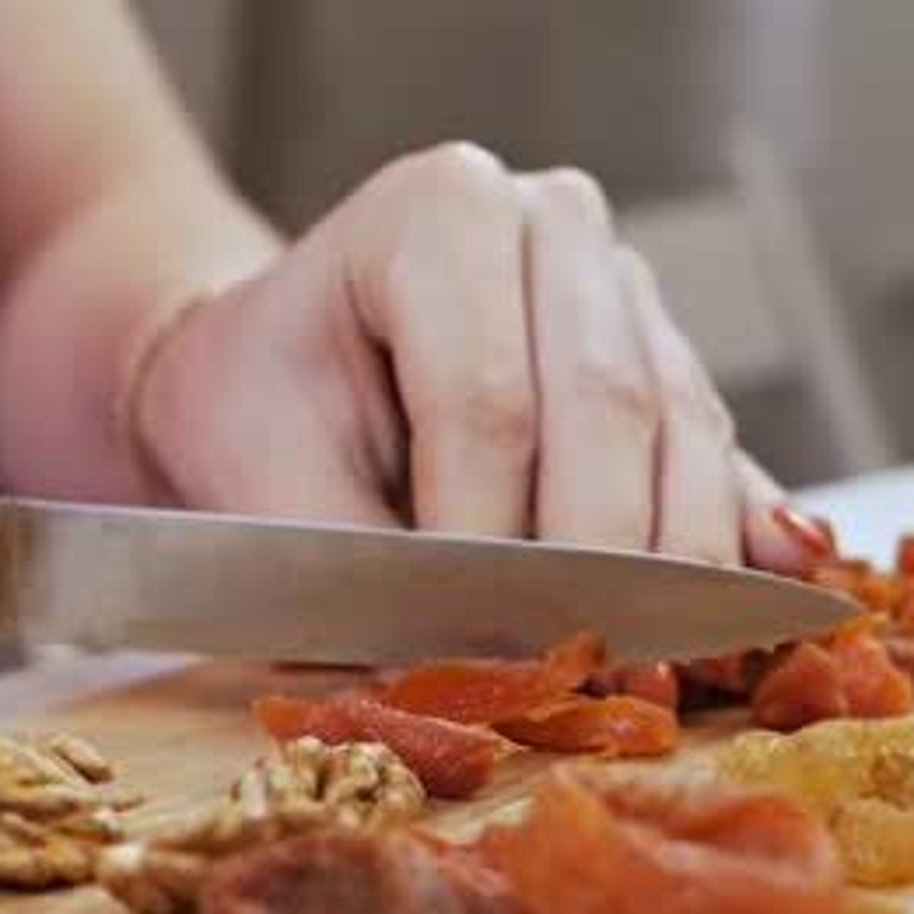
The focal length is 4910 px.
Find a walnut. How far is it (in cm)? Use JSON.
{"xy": [264, 821], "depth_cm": 71.4}
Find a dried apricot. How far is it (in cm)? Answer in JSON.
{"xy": [674, 884], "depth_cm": 66.4}
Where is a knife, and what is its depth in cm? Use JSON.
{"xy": [334, 593], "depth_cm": 84.4}
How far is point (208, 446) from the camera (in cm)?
95.6
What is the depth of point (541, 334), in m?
0.91
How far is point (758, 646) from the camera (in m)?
0.85
